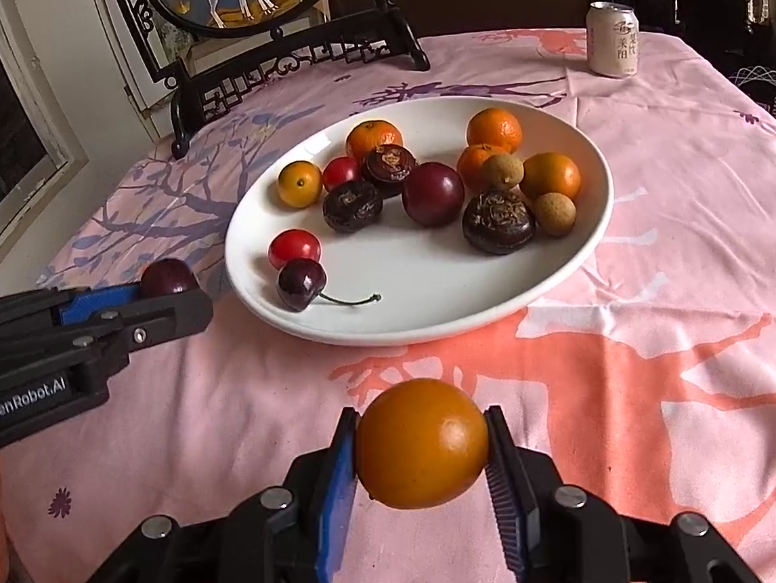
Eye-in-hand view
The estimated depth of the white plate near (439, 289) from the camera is 22.8 cm.
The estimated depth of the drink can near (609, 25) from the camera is 35.3 cm.
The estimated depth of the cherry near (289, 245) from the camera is 23.9 cm.
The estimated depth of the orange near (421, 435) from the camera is 10.0 cm.
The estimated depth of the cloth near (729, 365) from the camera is 16.5 cm.
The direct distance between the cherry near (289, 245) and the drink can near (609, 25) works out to 42.1 cm.
